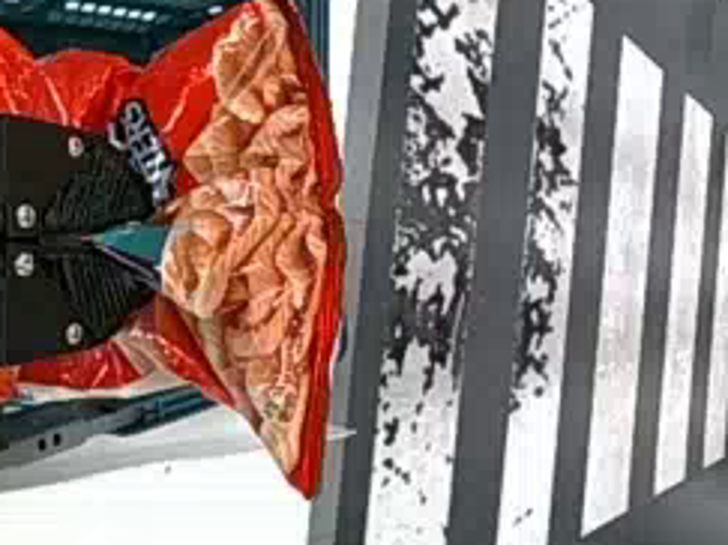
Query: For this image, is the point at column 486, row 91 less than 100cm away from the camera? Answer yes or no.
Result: No.
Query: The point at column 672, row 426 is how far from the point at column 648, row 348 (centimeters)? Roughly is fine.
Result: I'd say 70cm.
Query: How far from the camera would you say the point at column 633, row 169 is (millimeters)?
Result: The point at column 633, row 169 sits about 3079mm away.
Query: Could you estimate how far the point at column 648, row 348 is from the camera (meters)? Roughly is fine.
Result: Roughly 3.39m from the viewpoint.
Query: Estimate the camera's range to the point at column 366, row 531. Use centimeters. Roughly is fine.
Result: 180cm, roughly.
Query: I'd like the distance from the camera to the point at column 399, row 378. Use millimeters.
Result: 1857mm, roughly.
